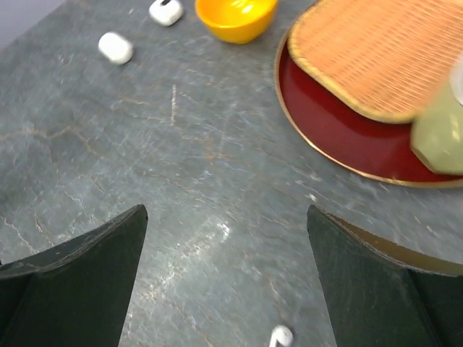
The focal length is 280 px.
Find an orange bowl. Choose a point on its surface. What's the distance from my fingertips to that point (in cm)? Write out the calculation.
Where the fingertips would meet: at (226, 213), depth: about 14.9 cm
Orange bowl: at (232, 12), depth: about 40.9 cm
Forward = object depth - fingertip depth = 40.9 - 14.9 = 26.0 cm
Right of the fingertips: about 0.6 cm
Down from the fingertips: about -25.6 cm
Straight-line distance = sqrt(forward^2 + right^2 + down^2) = sqrt(26.0^2 + 0.6^2 + (-25.6)^2) = 36.5 cm
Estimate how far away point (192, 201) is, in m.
0.345
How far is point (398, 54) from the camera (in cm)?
34.3
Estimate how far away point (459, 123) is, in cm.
21.3
